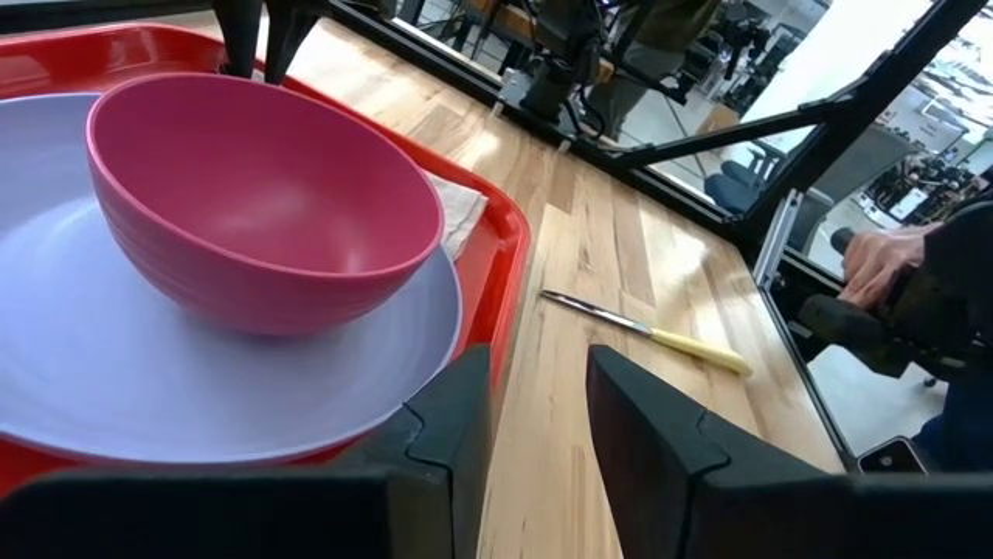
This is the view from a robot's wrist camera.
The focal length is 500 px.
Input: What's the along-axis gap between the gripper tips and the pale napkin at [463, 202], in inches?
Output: 14
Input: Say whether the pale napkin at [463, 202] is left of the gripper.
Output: yes
